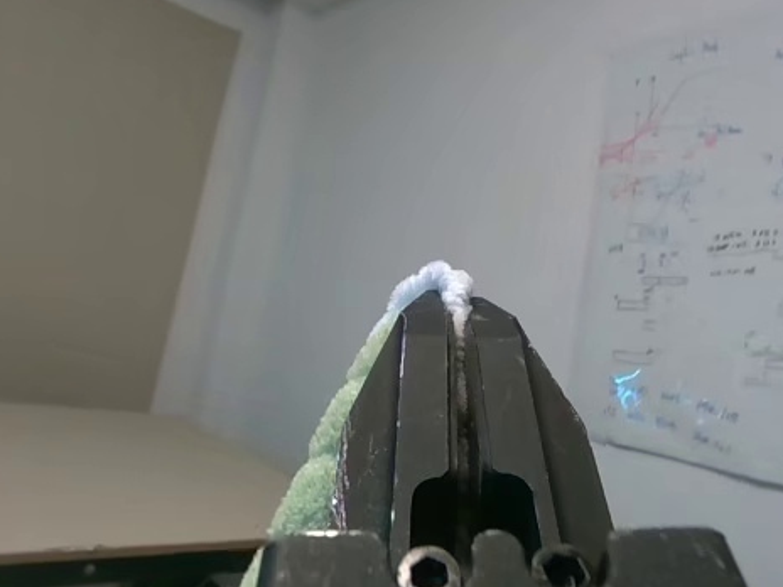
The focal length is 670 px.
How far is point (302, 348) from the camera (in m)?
2.215
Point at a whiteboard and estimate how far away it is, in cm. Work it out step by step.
Pixel: (755, 324)
Endpoints: (749, 17), (749, 474)
Size in pixels = 474 - 17 = 457 px
Real size ≈ 90.1 cm
Depth = focal length * real size / size in pixels = 670 * 90.1 / 457 = 132.1 cm
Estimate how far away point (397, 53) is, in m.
2.159
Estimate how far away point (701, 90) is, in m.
1.387
